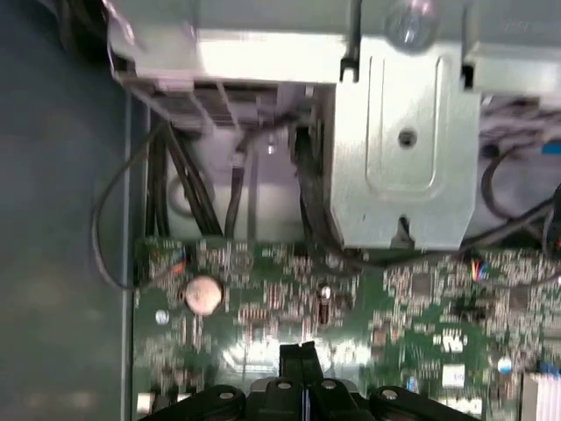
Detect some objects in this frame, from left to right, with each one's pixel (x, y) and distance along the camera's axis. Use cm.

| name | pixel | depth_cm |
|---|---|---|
| black cable | [150, 217] | 20.5 |
| black cable | [160, 184] | 20.6 |
| black cable | [194, 176] | 19.9 |
| black cable | [196, 210] | 20.2 |
| green circuit board | [214, 311] | 19.5 |
| black cable | [237, 173] | 20.8 |
| black cable | [284, 119] | 16.5 |
| black cable | [310, 182] | 12.5 |
| silver metal bracket | [405, 135] | 11.3 |
| black cable | [488, 197] | 18.4 |
| black cable | [546, 249] | 19.1 |
| black cable | [555, 277] | 19.9 |

